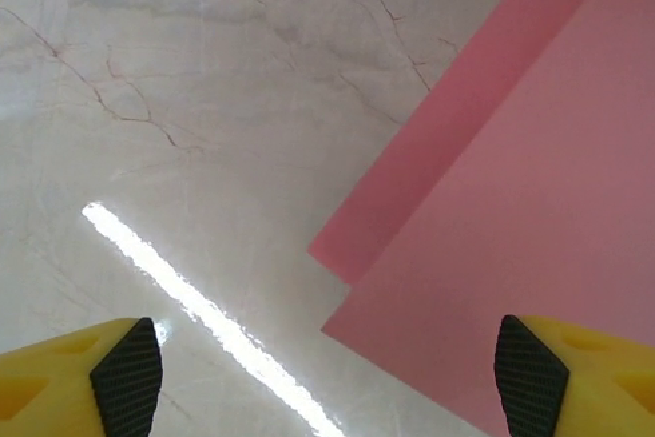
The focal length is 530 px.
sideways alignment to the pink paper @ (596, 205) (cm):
4.9 to the right
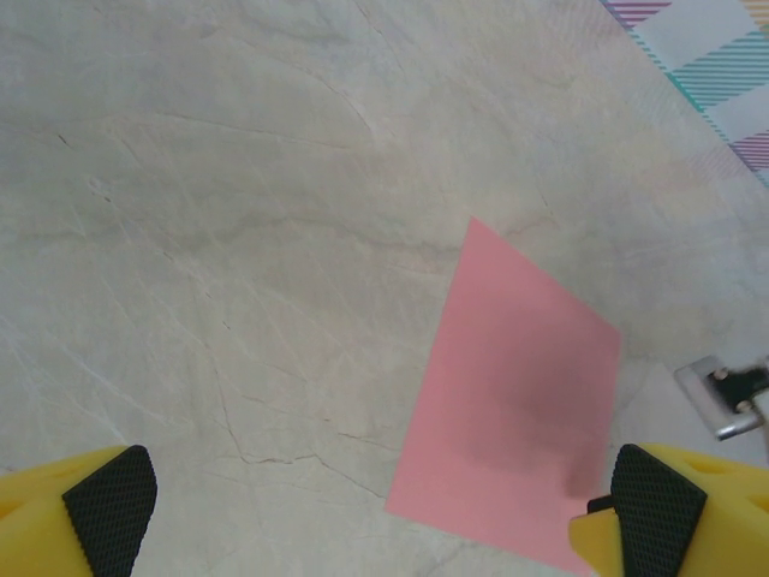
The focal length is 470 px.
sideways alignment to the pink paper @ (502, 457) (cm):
7.9 to the right
